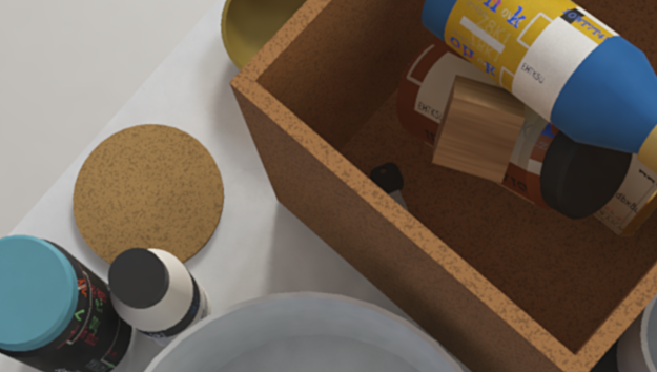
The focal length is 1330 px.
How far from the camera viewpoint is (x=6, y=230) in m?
1.762

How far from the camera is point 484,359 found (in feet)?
2.295

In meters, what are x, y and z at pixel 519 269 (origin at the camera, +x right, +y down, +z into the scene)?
(0.112, 0.049, 0.785)

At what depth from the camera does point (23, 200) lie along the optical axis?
177.1 centimetres

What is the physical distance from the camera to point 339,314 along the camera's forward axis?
713mm

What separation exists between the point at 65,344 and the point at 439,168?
0.255 m

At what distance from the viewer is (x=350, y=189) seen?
585mm

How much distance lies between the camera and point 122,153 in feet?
2.681

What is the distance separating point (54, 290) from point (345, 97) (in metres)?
0.194

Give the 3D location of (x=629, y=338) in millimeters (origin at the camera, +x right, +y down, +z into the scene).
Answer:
(164, 84, 732)

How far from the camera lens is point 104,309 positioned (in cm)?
71.6

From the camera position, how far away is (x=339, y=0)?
2.006 feet

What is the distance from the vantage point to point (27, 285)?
65.8 centimetres

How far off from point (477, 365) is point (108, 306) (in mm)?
205

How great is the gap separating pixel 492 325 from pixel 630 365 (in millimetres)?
171

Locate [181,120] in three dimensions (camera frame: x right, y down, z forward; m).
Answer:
(-0.091, -0.041, 0.825)

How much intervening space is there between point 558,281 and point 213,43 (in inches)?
10.16
